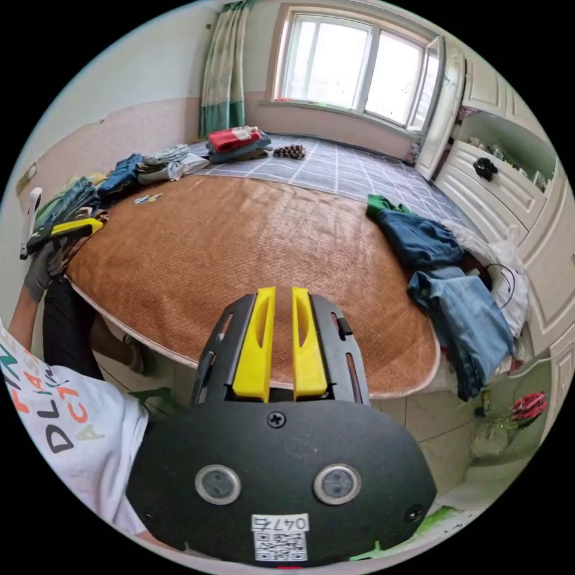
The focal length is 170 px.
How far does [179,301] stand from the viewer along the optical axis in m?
0.365

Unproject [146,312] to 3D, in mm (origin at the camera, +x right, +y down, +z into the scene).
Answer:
(-360, 50, 334)

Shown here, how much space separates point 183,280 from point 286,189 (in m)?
0.640

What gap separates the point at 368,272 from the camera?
1.604ft

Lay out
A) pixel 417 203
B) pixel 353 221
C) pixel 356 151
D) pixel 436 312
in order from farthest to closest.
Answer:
pixel 356 151
pixel 417 203
pixel 353 221
pixel 436 312

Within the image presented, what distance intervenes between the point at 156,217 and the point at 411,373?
1.022m

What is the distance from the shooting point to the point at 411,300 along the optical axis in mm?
449

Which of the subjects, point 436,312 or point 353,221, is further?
point 353,221

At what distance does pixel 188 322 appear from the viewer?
0.341m

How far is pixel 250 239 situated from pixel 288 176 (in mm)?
617

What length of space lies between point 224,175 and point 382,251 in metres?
0.906

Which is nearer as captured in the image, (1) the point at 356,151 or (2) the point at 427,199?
(2) the point at 427,199

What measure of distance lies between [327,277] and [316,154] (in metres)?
1.490

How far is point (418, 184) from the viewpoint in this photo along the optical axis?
4.056ft

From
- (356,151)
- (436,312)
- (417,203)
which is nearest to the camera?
(436,312)

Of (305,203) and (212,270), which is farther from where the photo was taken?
(305,203)

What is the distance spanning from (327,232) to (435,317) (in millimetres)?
465

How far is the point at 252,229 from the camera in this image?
54.2cm

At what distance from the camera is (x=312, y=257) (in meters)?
0.501

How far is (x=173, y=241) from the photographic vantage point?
0.475 meters

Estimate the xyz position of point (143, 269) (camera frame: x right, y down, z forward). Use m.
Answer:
(-0.442, -0.070, 0.397)

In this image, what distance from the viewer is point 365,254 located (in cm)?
53.2

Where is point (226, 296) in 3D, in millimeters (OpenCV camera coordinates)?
(-153, 7, 392)
